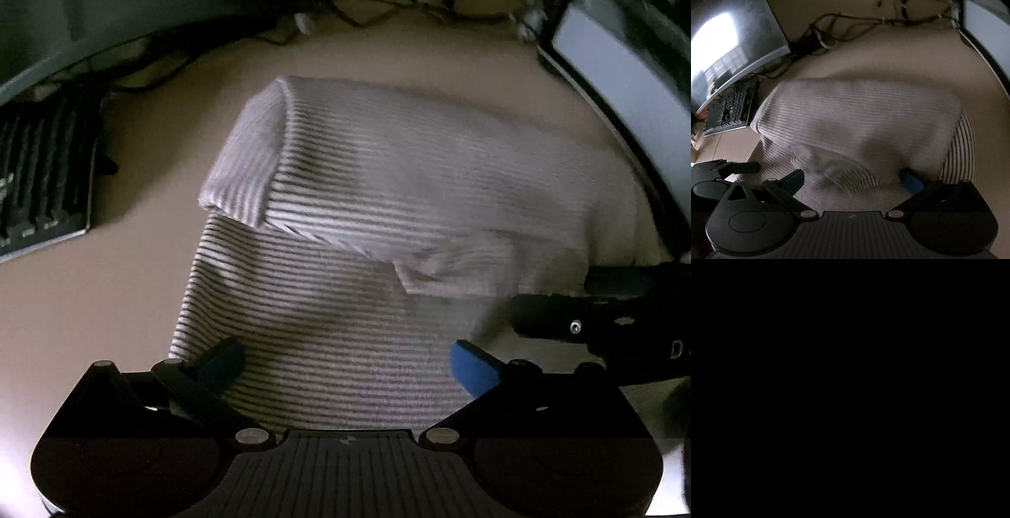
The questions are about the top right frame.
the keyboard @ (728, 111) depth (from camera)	30.1 cm.
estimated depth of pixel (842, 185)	14.7 cm.
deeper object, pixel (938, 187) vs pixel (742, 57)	Pixel (742, 57).
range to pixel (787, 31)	32.7 cm.
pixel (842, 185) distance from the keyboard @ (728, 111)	37.8 cm.
